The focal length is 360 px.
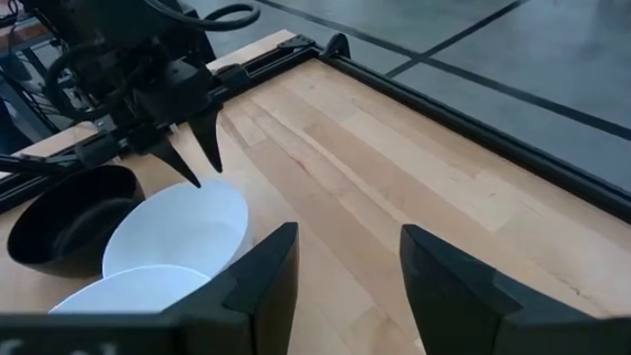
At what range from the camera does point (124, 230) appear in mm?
390

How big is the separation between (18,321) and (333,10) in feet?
11.236

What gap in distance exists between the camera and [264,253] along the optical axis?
0.082m

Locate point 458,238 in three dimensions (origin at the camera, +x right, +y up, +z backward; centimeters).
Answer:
(15.1, -6.4, -37.1)

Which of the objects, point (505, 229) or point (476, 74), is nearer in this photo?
point (505, 229)

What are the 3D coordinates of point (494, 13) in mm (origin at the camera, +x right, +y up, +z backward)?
(1276, 1168, -2509)

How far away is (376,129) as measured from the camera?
528 mm

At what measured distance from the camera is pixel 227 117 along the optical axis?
64.0 centimetres

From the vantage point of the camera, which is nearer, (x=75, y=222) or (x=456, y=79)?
(x=75, y=222)

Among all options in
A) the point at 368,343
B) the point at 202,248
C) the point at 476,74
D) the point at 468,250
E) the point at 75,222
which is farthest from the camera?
the point at 476,74

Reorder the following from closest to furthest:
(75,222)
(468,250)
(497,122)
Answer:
(468,250) < (75,222) < (497,122)

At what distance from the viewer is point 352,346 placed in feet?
1.045

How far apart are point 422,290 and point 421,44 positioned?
258.6cm

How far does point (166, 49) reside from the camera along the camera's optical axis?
1.025ft

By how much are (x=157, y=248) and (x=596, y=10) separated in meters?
2.979

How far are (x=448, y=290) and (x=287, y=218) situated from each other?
1.242 feet

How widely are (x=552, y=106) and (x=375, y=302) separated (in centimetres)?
183.2

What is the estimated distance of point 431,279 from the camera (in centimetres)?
8.0

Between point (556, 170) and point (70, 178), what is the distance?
0.607 m

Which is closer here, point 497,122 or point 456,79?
point 497,122

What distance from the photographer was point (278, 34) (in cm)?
83.9

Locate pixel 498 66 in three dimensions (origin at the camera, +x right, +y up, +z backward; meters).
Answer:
(1.069, 0.645, -2.052)

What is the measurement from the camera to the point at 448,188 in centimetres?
42.0
